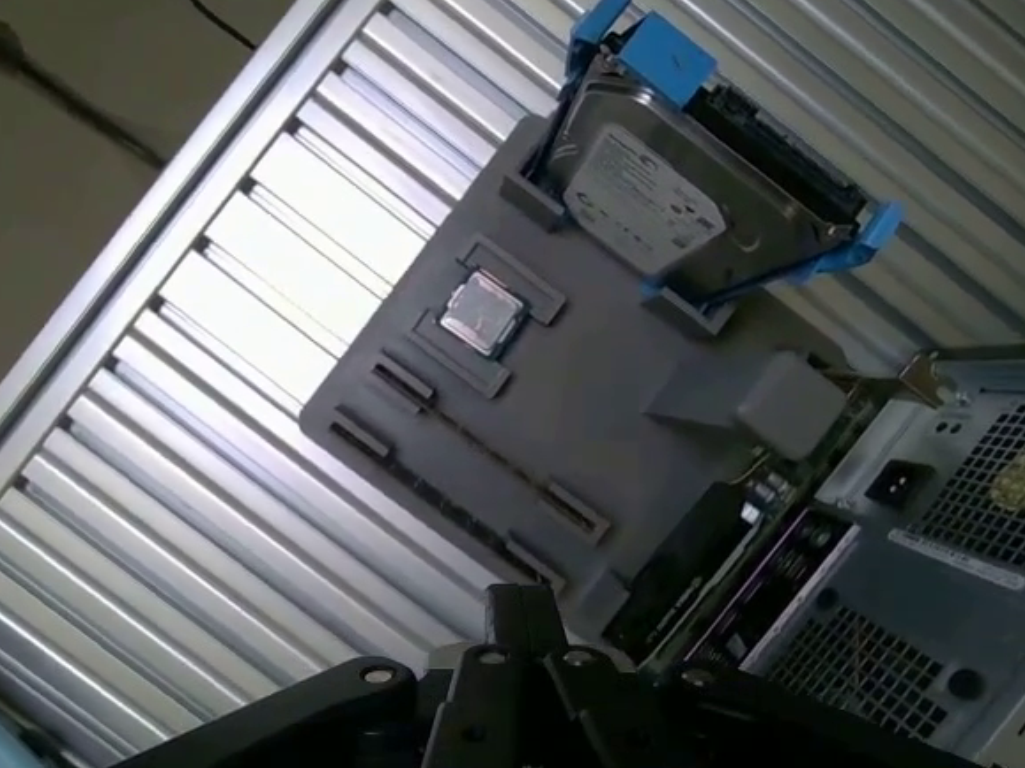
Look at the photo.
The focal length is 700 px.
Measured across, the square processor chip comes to 36 mm.
